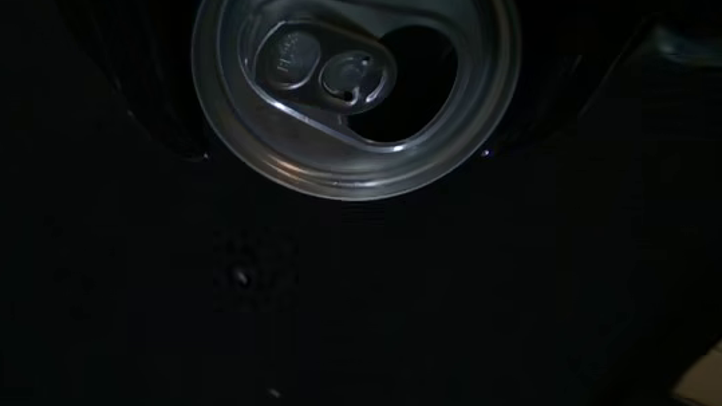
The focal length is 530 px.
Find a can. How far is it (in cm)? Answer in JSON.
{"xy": [356, 40], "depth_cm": 8.1}
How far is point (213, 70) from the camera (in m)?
0.084
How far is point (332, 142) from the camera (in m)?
0.093
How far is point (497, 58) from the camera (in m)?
0.082
